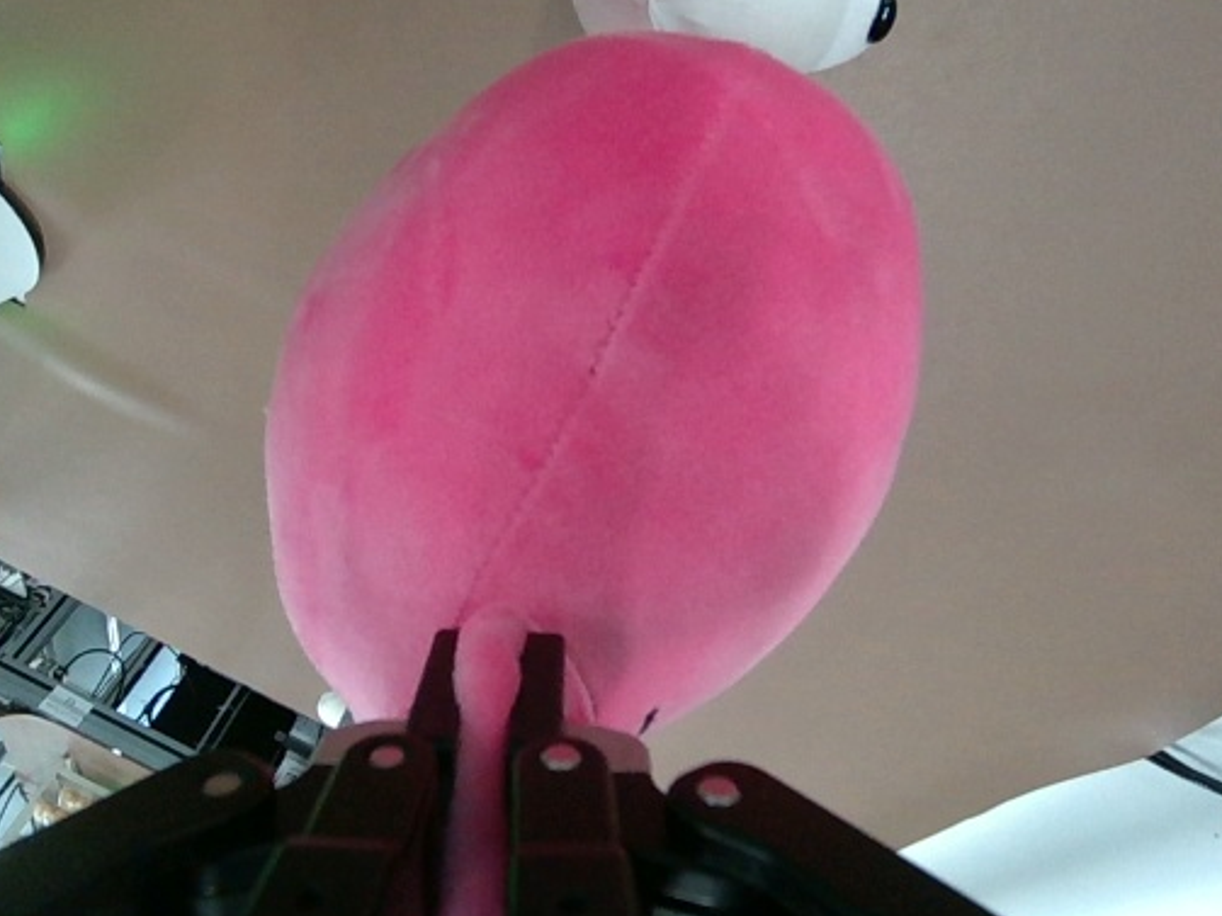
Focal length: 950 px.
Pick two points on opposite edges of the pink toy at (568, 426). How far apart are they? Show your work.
Physical size ≈ 14.3 cm
Endpoints: (328, 680), (856, 122)
Size in the image = √((856 - 328)² + (680 - 122)²) = 768 px
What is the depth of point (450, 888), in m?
0.113
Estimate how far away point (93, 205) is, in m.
0.691
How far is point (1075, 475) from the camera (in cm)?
54.9
